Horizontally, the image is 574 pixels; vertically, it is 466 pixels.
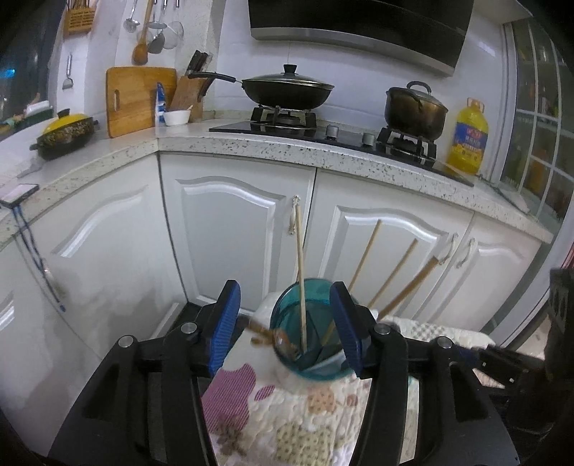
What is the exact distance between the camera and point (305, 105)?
631mm

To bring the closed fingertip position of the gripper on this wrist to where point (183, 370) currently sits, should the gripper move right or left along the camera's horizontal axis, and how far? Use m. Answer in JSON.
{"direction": "left", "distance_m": 0.032}

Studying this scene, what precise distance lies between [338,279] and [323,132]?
1.478 ft

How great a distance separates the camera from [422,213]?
0.46m

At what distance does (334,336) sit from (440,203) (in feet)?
1.35

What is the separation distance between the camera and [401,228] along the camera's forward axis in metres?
0.50

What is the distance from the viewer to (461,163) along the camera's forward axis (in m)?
0.71

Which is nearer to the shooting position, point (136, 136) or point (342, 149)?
point (342, 149)

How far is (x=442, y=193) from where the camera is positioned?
0.40 meters

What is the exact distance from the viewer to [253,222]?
1.921 ft

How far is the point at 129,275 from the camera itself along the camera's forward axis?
1.683ft

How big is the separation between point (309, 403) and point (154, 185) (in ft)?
2.10

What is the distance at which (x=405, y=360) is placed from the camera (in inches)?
2.31

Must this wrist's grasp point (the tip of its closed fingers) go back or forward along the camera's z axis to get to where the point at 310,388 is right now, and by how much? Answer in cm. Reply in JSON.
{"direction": "forward", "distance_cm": 13.5}

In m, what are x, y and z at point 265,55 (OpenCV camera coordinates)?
(-0.087, -0.829, 0.775)

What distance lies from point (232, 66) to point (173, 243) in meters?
0.87

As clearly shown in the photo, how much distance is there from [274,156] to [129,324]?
638 millimetres

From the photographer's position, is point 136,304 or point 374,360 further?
point 136,304

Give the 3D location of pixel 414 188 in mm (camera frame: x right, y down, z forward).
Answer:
(286, -101, 415)

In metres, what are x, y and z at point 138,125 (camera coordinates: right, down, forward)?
(-0.571, -0.426, 0.653)

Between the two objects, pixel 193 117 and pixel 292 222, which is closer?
pixel 292 222

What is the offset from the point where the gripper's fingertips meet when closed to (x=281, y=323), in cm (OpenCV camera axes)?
(-0.3, 7.2, 11.8)

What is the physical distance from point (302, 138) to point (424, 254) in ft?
1.46

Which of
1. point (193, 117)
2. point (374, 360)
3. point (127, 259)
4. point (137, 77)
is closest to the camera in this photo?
point (374, 360)

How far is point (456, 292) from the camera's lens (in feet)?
1.82

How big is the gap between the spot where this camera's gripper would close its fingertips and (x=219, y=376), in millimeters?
247

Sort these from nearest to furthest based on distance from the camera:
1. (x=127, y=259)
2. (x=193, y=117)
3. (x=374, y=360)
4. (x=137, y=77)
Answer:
1. (x=374, y=360)
2. (x=127, y=259)
3. (x=137, y=77)
4. (x=193, y=117)
